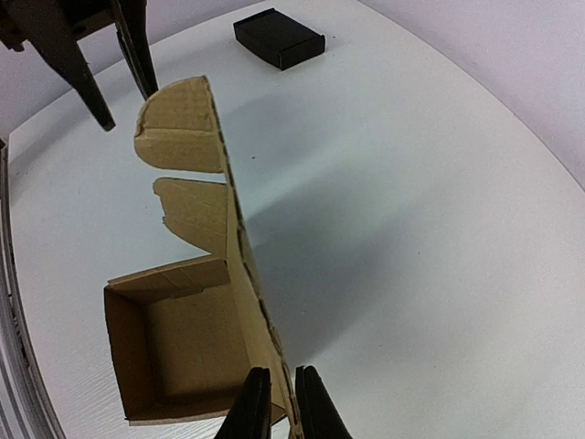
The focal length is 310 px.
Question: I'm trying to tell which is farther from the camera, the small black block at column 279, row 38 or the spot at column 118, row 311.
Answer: small black block at column 279, row 38

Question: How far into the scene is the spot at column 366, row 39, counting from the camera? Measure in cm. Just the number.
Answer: 44.7

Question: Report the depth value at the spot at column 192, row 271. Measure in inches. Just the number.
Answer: 9.3

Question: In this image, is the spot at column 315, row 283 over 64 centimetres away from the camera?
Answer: No

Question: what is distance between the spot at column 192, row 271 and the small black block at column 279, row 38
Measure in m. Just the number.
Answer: 0.348

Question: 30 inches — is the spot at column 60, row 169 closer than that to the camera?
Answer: Yes

